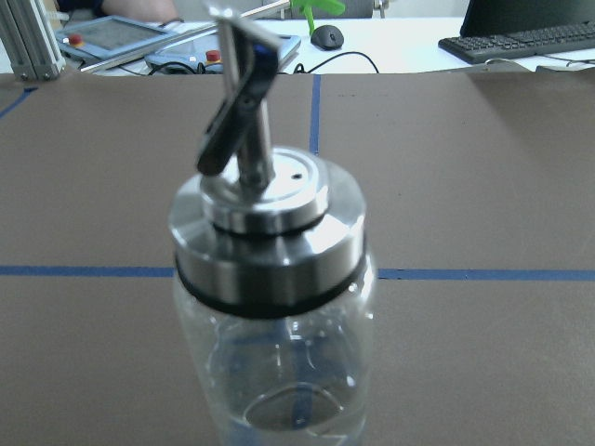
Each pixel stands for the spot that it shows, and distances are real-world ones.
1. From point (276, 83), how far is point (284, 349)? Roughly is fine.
543 millimetres
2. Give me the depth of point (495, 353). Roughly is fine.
264 millimetres
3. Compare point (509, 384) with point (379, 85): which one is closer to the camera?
Point (509, 384)
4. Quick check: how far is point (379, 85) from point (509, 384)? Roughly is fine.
445 millimetres
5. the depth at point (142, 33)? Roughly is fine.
1043 millimetres
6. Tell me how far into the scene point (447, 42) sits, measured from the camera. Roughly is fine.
995 millimetres
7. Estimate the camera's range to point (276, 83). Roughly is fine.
605 millimetres
